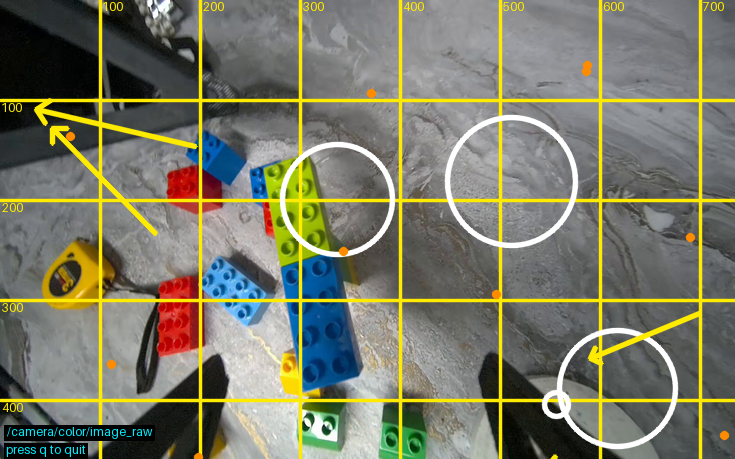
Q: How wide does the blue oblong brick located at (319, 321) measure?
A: About 1.3 inches.
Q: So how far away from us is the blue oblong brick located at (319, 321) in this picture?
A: About 5.6 inches.
